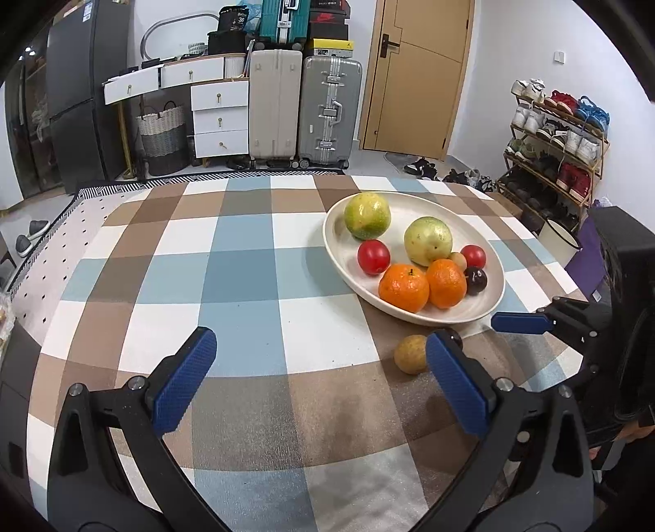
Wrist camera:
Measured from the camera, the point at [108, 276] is 217 mm away.
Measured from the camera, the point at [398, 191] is 436 mm away.
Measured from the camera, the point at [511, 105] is 1377 mm away.
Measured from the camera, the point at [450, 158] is 2407 mm away.
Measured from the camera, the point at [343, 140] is 1588 mm away.
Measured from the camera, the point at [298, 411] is 154 mm away.
